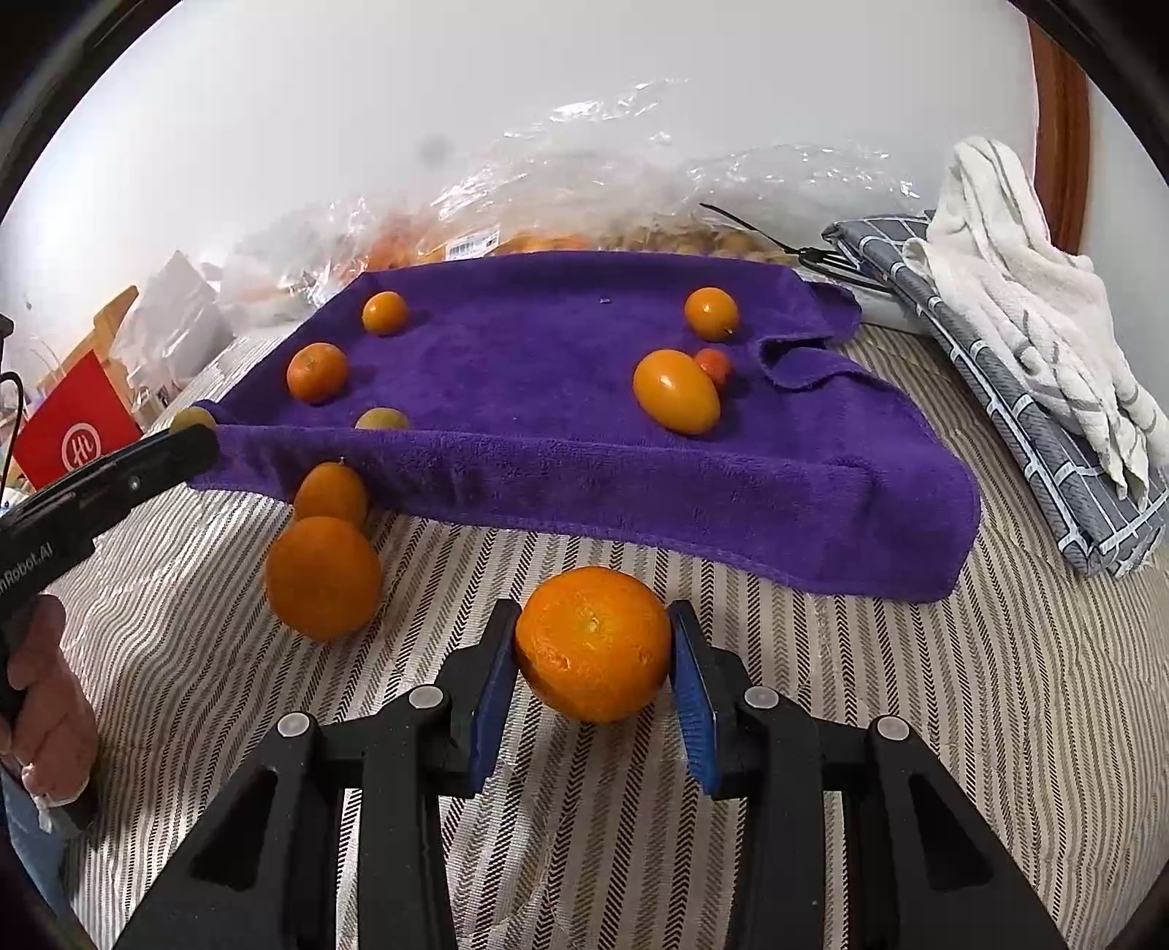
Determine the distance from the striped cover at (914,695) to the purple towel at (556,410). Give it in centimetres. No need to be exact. about 19 cm
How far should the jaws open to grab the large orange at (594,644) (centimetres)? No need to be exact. about 4 cm
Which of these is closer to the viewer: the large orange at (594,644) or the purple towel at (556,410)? the large orange
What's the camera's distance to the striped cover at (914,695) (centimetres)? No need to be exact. about 11 cm
